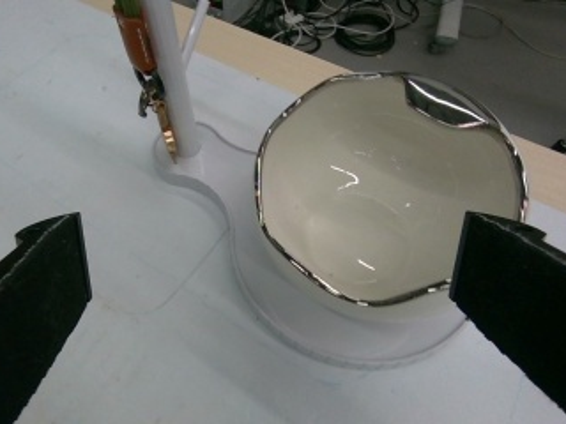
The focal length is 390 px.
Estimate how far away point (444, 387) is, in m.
0.222
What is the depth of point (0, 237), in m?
0.290
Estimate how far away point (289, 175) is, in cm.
23.3
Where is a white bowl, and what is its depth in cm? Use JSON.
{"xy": [388, 156], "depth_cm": 23.8}
